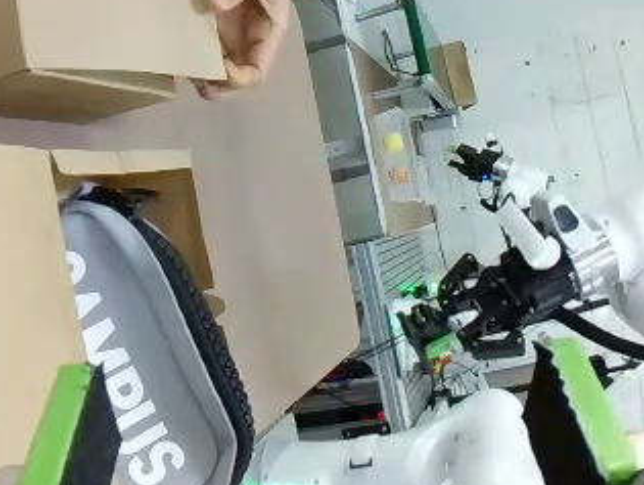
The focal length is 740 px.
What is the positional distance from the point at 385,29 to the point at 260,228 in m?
1.641

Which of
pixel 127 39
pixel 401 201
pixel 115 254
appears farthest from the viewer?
pixel 401 201

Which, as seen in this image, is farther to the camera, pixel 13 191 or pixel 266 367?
pixel 266 367

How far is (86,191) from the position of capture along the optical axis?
0.415 metres

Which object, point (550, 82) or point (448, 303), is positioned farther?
point (550, 82)

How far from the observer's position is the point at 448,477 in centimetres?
103.2

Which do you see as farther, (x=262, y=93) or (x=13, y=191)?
(x=262, y=93)

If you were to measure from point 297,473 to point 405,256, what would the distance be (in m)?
1.625

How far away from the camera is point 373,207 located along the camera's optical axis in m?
2.213

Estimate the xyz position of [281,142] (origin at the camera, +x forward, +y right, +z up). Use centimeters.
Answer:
(102.3, -5.6, 13.9)

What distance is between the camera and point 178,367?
39.4cm

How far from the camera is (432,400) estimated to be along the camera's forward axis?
2.607 m

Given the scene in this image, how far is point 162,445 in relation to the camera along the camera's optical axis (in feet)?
1.280

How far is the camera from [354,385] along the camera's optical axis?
2382 mm

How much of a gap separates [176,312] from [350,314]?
839mm

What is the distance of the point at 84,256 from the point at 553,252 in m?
0.513

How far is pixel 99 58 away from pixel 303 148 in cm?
69.5

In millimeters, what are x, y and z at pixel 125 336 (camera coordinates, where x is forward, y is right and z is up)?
(396, -107, -53)

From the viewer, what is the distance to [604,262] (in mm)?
776

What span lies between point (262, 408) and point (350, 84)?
1.533 metres

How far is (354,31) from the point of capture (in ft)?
6.956

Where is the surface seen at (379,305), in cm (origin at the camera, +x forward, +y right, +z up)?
(220.9, 17.1, -19.0)

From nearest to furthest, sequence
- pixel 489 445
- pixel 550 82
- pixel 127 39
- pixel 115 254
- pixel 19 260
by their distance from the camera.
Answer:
1. pixel 19 260
2. pixel 115 254
3. pixel 127 39
4. pixel 489 445
5. pixel 550 82
